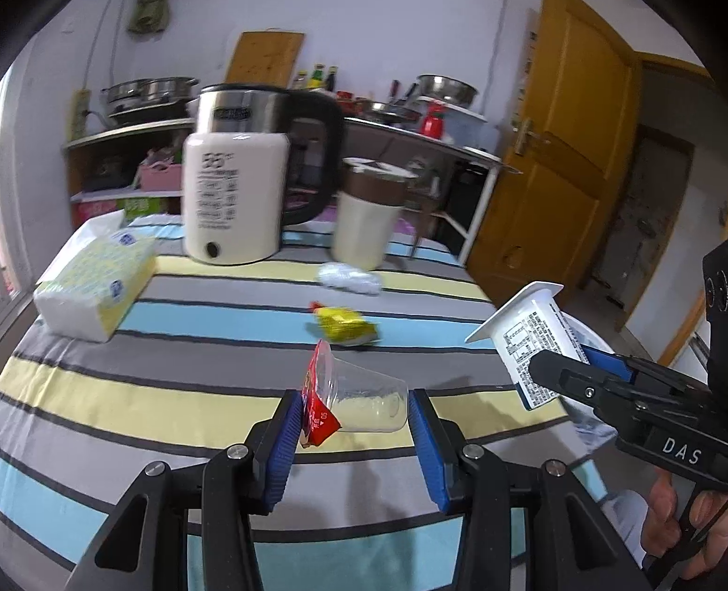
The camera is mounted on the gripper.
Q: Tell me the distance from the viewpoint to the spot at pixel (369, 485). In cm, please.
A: 15.1 cm
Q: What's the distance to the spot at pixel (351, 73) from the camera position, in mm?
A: 1043 mm
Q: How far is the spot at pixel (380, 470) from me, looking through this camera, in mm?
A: 161 mm
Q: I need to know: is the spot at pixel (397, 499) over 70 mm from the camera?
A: yep
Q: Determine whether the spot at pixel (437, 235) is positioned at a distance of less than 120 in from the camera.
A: yep
